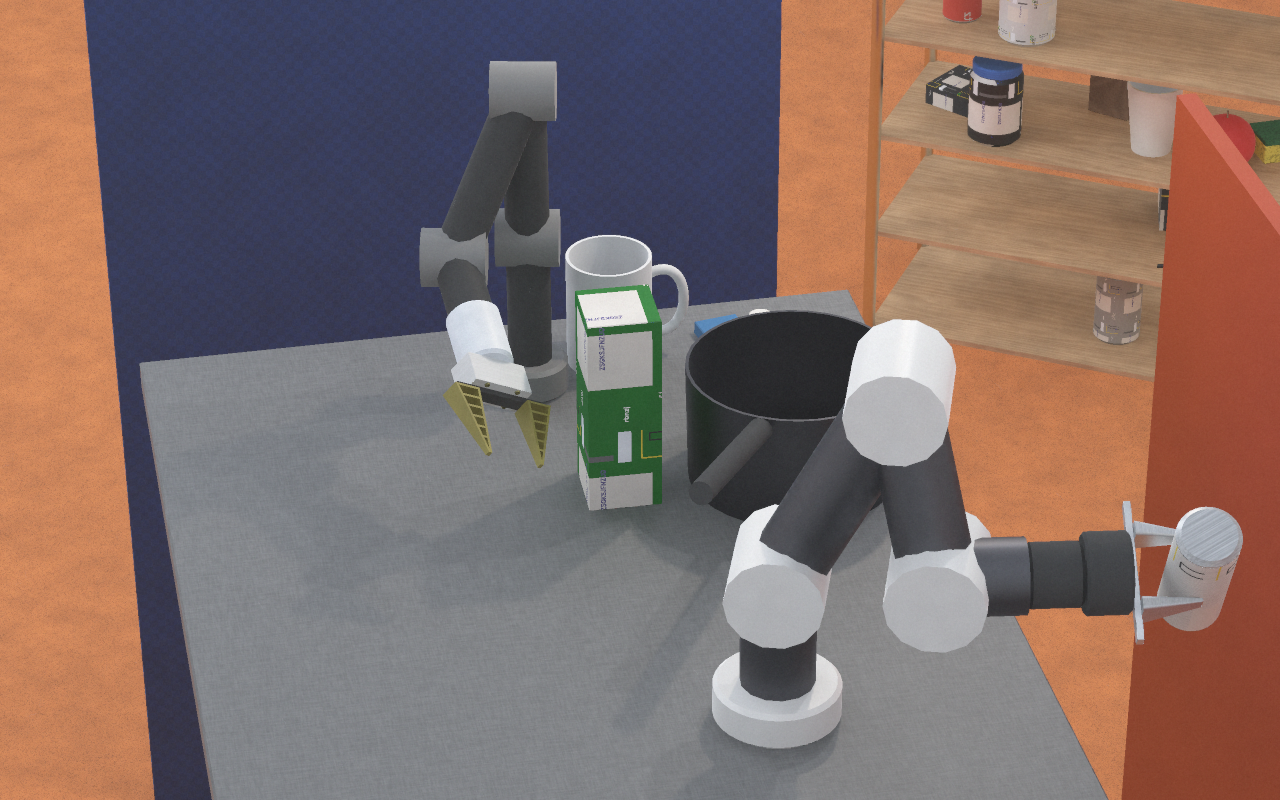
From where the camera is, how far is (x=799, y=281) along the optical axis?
17.675ft

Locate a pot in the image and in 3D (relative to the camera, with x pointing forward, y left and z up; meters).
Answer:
[765,383], at (3.500, -0.118, 0.016)

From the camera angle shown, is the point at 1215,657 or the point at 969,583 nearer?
the point at 969,583

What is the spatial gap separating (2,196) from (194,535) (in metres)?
2.378

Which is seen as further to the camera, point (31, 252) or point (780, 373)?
point (31, 252)

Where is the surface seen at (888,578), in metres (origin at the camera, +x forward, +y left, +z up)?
(2.961, -0.198, -0.142)

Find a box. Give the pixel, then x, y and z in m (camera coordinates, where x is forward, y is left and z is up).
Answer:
(619,396), at (3.327, 0.018, 0.003)

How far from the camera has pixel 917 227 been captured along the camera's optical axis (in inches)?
204.58

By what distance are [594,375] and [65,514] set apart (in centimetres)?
171.3

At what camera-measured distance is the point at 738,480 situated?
3.349m

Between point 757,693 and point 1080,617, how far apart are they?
1.639 m

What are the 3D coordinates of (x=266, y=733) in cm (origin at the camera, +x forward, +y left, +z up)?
(309.3, 31.1, -27.8)

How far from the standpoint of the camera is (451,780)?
3.037 m

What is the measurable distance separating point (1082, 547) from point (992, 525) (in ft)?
6.109

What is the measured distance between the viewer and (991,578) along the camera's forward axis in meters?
2.950

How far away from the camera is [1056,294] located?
5.337 metres

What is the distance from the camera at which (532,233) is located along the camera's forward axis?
136.27 inches

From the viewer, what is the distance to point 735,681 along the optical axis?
121.83 inches

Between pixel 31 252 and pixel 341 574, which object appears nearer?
pixel 341 574
